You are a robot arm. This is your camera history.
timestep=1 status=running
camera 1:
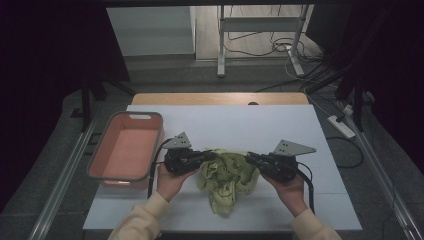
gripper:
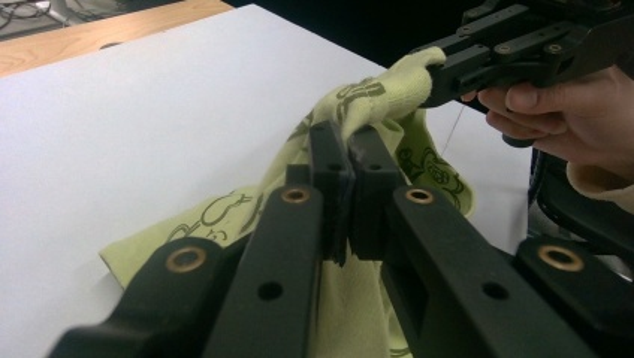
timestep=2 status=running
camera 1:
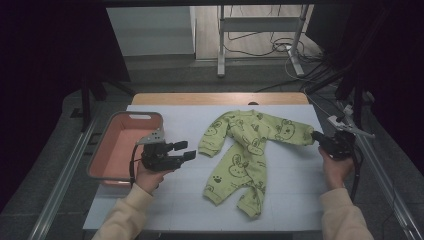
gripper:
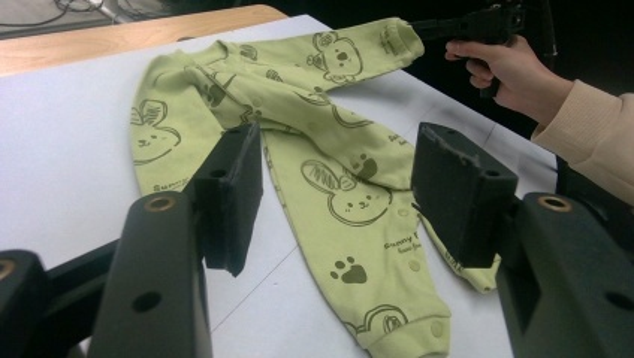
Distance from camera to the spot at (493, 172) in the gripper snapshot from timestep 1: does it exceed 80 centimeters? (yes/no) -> no
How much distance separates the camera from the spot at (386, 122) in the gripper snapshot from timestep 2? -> approx. 42.9 centimeters
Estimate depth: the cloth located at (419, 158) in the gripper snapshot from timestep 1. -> approx. 20.0 centimeters
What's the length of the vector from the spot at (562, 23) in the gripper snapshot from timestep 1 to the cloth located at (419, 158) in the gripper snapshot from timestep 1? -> approx. 10.3 centimeters
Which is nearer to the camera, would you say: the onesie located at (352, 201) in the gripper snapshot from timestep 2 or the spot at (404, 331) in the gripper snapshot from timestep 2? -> the spot at (404, 331) in the gripper snapshot from timestep 2
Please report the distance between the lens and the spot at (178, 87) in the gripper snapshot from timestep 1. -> approx. 35.9 centimeters
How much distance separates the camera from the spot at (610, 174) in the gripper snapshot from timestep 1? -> approx. 24.0 centimeters
